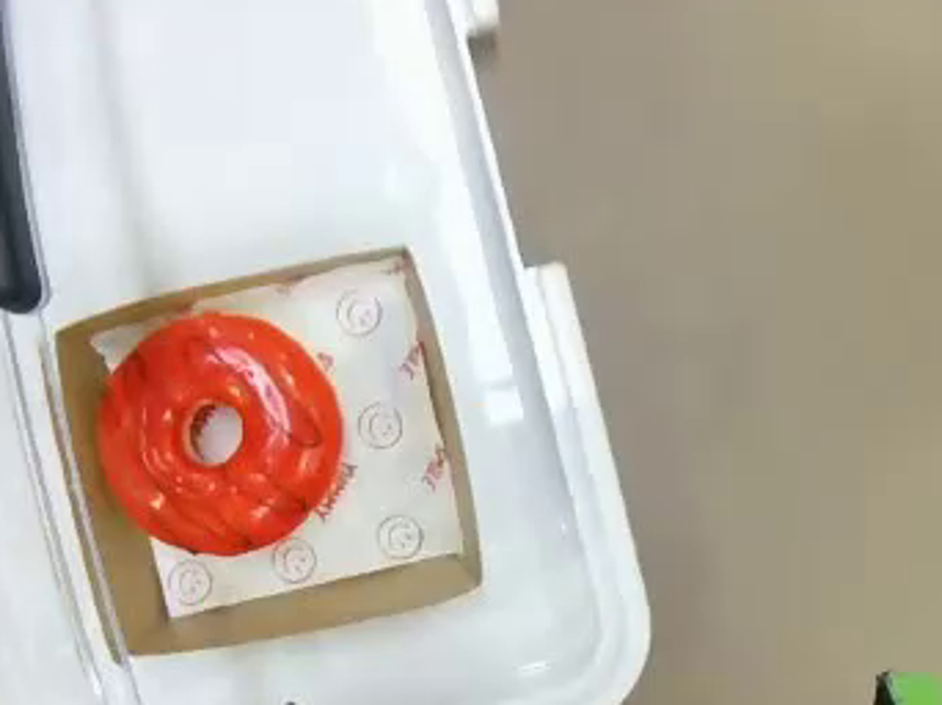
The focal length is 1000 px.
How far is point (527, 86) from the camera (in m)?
0.40
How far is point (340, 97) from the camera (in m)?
0.39
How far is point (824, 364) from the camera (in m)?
0.41
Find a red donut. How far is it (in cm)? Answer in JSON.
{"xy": [210, 359], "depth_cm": 35.2}
